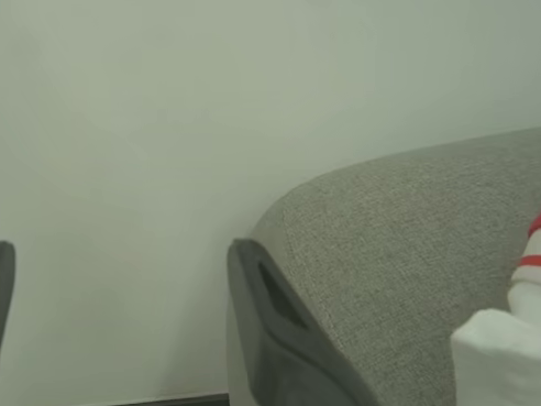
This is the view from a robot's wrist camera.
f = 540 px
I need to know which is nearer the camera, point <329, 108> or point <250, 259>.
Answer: Should be point <250, 259>.
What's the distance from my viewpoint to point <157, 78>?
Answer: Roughly 38.1 cm from the viewpoint.
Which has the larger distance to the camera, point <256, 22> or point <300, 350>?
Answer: Point <256, 22>, I'd say.
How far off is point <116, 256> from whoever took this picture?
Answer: Estimated at 45.0 cm.
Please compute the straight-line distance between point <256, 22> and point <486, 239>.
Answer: Around 20.6 cm, point to point.
